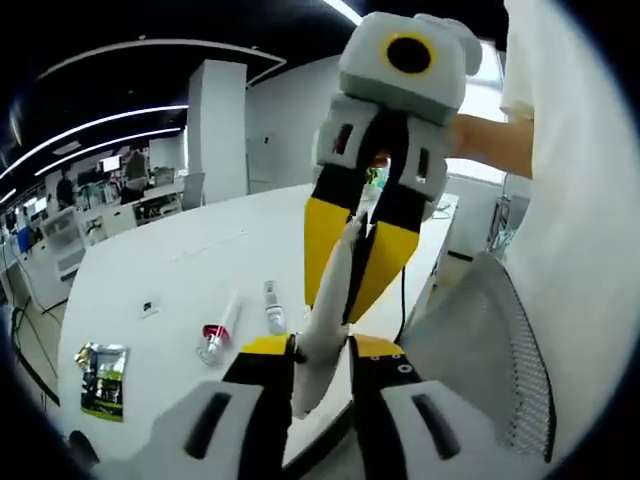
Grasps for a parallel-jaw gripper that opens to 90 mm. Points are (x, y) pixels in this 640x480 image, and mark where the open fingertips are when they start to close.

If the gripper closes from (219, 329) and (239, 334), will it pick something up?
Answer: Yes

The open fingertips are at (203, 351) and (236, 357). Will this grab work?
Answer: No

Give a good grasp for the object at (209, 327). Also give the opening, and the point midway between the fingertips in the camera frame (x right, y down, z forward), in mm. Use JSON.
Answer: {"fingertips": [[218, 320], [239, 347]], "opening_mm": 74, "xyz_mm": [-149, 145, 284]}

